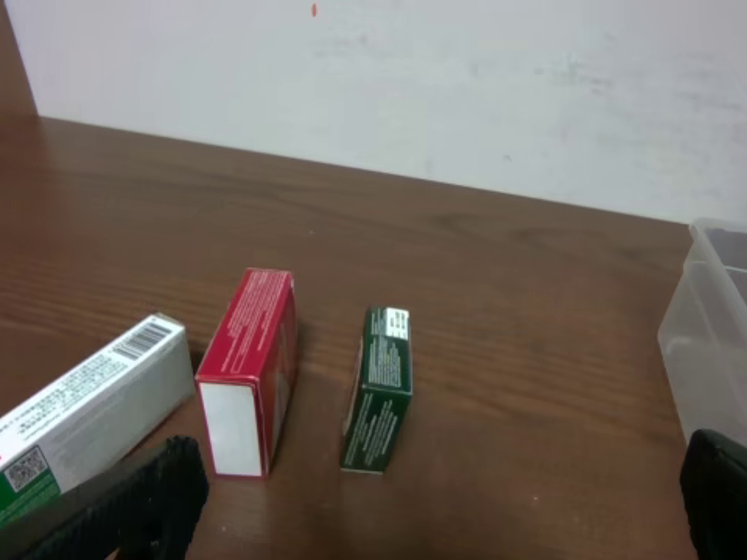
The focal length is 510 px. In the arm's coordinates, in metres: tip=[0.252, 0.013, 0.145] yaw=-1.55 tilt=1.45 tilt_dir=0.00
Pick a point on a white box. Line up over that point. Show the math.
White box: at (66, 434)
Where the gripper would land: below the image
Offset right in the image ≈ -0.143 m
Offset up in the image ≈ 0.085 m
Image right, in the arm's axes = (cos(yaw), sin(yaw)) = (cos(-1.55), sin(-1.55)) = (0.021, -1.000)
Image up, in the arm's axes = (-sin(yaw), cos(yaw)) = (1.000, 0.021)
Move = offset right × image right + offset up × image up = -0.143 × (0.021, -1.000) + 0.085 × (1.000, 0.021) = (0.082, 0.145) m
New position = tip + move = (0.252, 0.013) + (0.082, 0.145) = (0.334, 0.158) m
Distance to move = √(0.082² + 0.145²) = 0.167 m
Already lined up (within 0.02 m)? 0.167 ≥ 0.02, so no
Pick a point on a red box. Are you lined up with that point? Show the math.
Red box: at (246, 375)
Where the gripper would land: below the image
Offset right in the image ≈ -0.069 m
Offset up in the image ≈ 0.102 m
Image right, in the arm's axes = (cos(yaw), sin(yaw)) = (cos(-1.55), sin(-1.55)) = (0.021, -1.000)
Image up, in the arm's axes = (-sin(yaw), cos(yaw)) = (1.000, 0.021)
Move = offset right × image right + offset up × image up = -0.069 × (0.021, -1.000) + 0.102 × (1.000, 0.021) = (0.101, 0.071) m
New position = tip + move = (0.252, 0.013) + (0.101, 0.071) = (0.353, 0.084) m
Distance to move = √(0.101² + 0.071²) = 0.123 m
Lined up (within 0.02 m)? 0.123 ≥ 0.02, so no
